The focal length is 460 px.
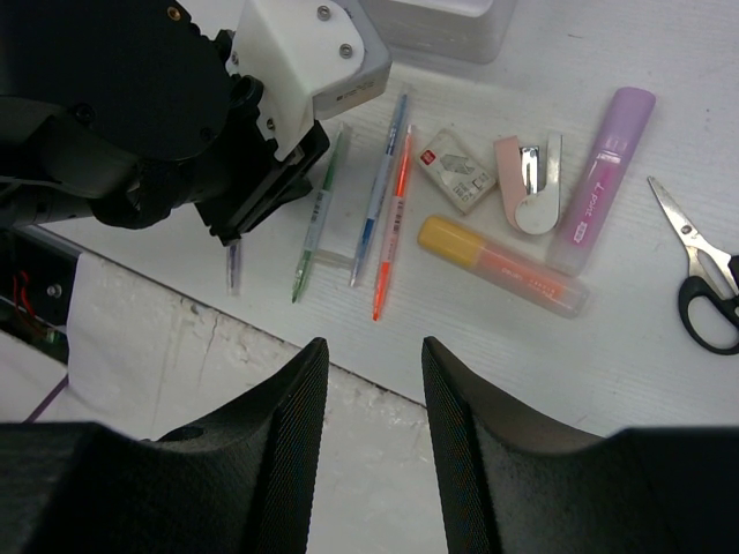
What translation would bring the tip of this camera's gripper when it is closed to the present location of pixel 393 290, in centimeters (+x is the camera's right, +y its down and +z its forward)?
(1.2, -1.3, 18.9)

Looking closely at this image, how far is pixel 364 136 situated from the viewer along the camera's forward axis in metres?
0.340

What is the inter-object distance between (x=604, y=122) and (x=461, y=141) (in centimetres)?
9.1

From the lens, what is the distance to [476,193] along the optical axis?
0.985 ft

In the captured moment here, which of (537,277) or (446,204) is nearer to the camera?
(537,277)

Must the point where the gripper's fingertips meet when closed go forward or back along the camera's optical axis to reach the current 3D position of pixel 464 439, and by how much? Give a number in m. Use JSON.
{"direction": "back", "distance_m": 0.071}

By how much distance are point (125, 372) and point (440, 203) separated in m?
0.330

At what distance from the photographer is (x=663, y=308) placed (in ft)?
0.925

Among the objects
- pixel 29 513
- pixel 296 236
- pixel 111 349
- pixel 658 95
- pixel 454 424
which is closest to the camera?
pixel 29 513

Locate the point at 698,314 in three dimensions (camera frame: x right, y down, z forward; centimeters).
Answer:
(19.6, 1.9, 27.5)

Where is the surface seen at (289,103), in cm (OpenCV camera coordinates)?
(-3.9, -7.8, 19.5)

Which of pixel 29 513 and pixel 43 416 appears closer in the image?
pixel 29 513

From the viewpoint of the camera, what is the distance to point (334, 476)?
355 mm

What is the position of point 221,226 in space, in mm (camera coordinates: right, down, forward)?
(-93, -34, 269)

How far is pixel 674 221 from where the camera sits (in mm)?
277

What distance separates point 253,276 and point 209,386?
10.4cm

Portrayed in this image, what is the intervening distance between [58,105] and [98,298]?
363mm

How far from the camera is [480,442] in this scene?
0.228 ft

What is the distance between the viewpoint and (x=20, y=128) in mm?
126

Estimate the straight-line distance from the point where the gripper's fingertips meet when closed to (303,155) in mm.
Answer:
116

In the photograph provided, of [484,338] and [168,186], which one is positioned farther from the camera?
[484,338]

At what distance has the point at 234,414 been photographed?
8.4 cm

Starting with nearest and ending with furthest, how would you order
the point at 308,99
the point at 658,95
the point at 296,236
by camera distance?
the point at 308,99 → the point at 658,95 → the point at 296,236

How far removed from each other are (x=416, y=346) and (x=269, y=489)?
269 millimetres

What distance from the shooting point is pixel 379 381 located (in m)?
0.346

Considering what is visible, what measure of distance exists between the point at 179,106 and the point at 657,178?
27.3cm

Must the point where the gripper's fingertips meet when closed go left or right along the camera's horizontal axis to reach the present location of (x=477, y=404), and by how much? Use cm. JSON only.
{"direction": "right", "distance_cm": 2.0}
